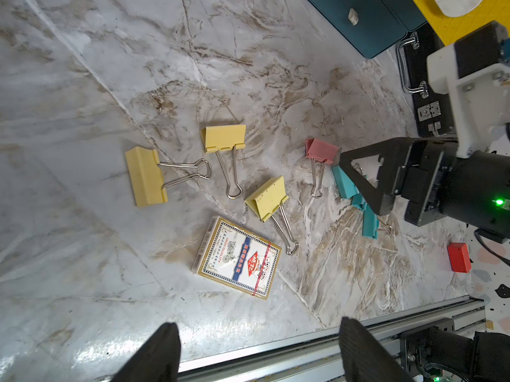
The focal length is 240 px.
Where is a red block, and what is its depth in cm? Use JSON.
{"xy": [460, 258], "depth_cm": 54.5}
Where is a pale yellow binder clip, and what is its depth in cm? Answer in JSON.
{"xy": [145, 164], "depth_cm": 22.1}
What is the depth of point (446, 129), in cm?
49.2
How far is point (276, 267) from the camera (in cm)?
28.1
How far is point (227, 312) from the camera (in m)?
0.263
